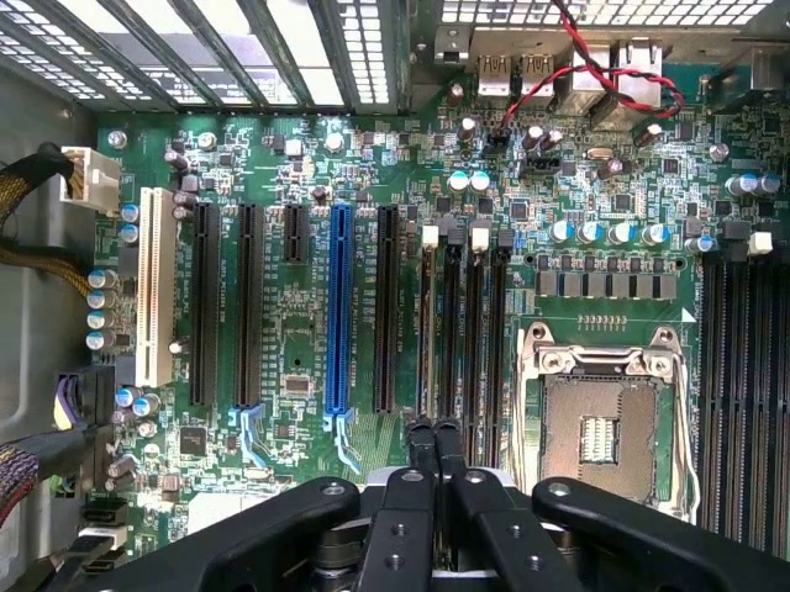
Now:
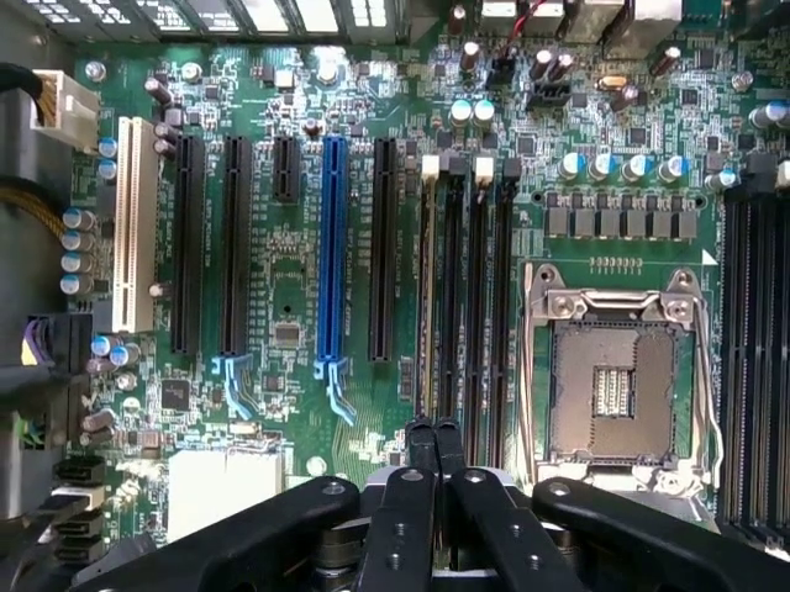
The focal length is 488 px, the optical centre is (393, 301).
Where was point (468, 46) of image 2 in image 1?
[465, 121]
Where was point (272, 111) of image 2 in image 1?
[282, 177]
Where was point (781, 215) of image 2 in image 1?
[754, 278]
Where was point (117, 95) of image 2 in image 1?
[137, 162]
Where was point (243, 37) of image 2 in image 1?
[255, 109]
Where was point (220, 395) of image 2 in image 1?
[234, 442]
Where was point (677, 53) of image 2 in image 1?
[658, 130]
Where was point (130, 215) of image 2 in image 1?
[151, 277]
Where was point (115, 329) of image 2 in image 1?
[138, 384]
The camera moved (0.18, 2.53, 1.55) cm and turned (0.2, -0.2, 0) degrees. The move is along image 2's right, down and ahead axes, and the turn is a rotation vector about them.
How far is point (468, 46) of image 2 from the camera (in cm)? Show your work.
Match in image 1: (465, 121)
Lens distortion: small
Without the rotation = (465, 121) rotated by (-0.2, 0.2, 0) degrees = (467, 123)
Disparity in y = 123 - 46 = 77 px
Pixels from centre = 123 - 301 = -178 px
Depth = (focal length × move down - pixels from centre × move ahead) / disparity = (488 × 2.53 - (-178) × 1.55) / 77 = (1234.64 - (-275.9)) / 77 = 1510.54 / 77 = 19.6 cm
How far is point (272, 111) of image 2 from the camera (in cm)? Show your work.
Match in image 1: (282, 177)
Lens distortion: small
Without the rotation = (282, 177) rotated by (-0.2, 0.2, 0) degrees = (284, 179)
Disparity in y = 179 - 111 = 68 px
Pixels from centre = 179 - 301 = -122 px
Depth = (focal length × move down - pixels from centre × move ahead) / disparity = (488 × 2.53 - (-122) × 1.55) / 68 = (1234.64 - (-189.1)) / 68 = 1423.74 / 68 = 20.9 cm
